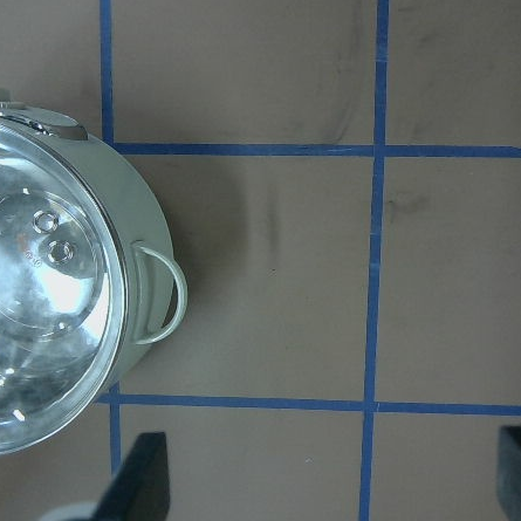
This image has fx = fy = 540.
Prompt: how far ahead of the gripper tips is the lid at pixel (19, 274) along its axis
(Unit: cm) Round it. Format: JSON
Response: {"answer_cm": 29}

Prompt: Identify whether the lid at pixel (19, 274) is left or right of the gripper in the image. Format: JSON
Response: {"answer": "left"}

